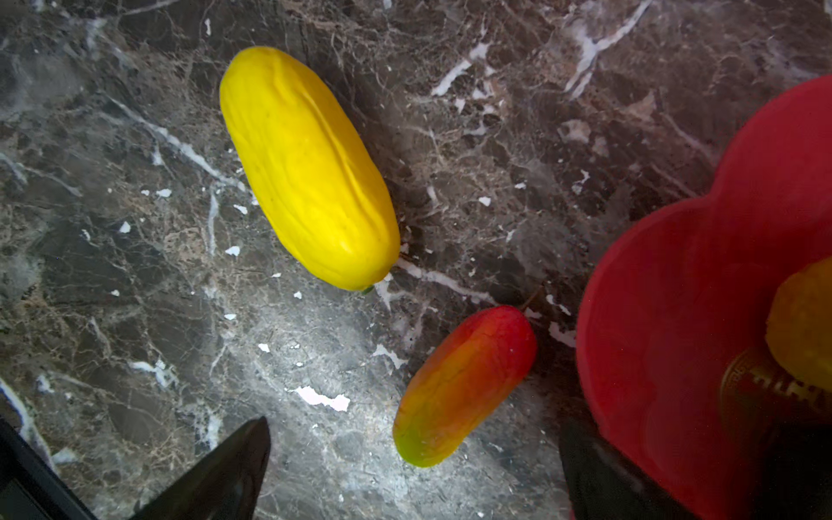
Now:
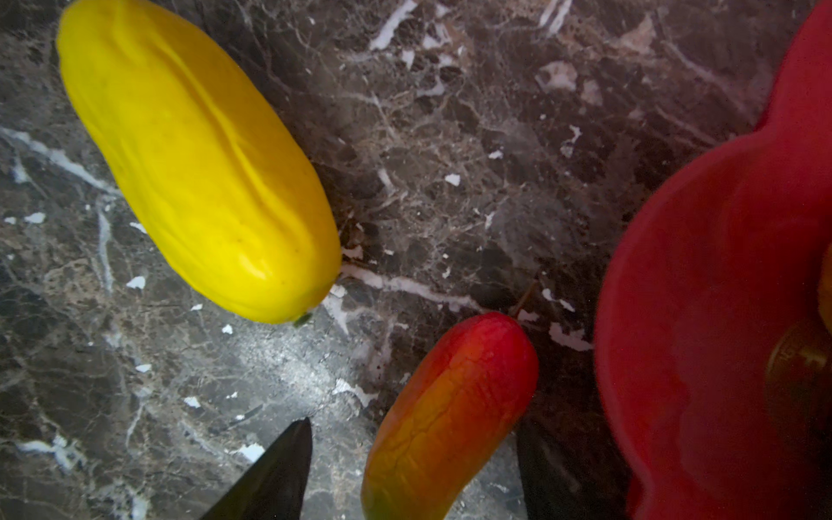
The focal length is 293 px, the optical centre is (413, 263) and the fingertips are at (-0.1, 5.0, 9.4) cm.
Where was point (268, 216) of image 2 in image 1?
[363, 214]
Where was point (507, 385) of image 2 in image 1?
[512, 357]
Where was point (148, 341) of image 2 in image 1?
[236, 296]
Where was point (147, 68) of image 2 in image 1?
[296, 108]
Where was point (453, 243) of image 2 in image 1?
[480, 250]
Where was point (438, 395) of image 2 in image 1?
[460, 357]
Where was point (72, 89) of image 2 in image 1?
[234, 112]
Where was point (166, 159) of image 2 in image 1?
[303, 168]
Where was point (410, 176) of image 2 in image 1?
[452, 194]
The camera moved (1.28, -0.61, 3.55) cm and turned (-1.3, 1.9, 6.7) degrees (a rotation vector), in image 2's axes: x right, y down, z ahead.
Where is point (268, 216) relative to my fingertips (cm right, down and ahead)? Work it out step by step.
Same point in image 1: (363, 214)
Lens distortion: small
Without the rotation = (363, 214) rotated by (1.3, -1.9, -6.7) degrees = (347, 214)
Shift in x = 347 - 268 = 79 px
Pixels from centre = 347 - 413 = -66 px
Depth = (focal length · move right - pixels from centre · move ahead) / shift = (293 · 1.28 - (-66) · 3.55) / 79 = (375.04 - (-234.3)) / 79 = 609.34 / 79 = 7.7 cm
Right of the camera = (x - centre x) · depth / focal length = (268 - 413) · 7.7 / 293 = -3.8 cm
Down from the camera = (y - centre y) · depth / focal length = (216 - 263) · 7.7 / 293 = -1.2 cm
Offset = (right, down, depth) - fingertips = (-3.8, -1.2, 7.7) - (-0.1, 5.0, 9.4) = (-3.7, -6.2, -1.7) cm
Would the fingertips close on that exact spot? no
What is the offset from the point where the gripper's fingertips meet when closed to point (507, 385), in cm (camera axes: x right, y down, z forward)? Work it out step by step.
Same point in image 1: (512, 357)
Lens distortion: small
Without the rotation = (512, 357) rotated by (1.3, -1.9, -6.7) degrees = (510, 337)
Shift in y = 337 - 385 = -48 px
Pixels from centre = 337 - 263 = 74 px
Depth = (focal length · move down - pixels from centre · move ahead) / shift = (293 · (-0.61) - 74 · 3.55) / (-48) = (-178.73 - 262.7) / (-48) = -441.43 / (-48) = 9.2 cm
Right of the camera ≈ 3.0 cm
Down from the camera ≈ 3.6 cm
Offset = (right, down, depth) - fingertips = (3.0, 3.6, 9.2) - (-0.1, 5.0, 9.4) = (3.1, -1.4, -0.2) cm
Would the fingertips close on that exact spot? maybe
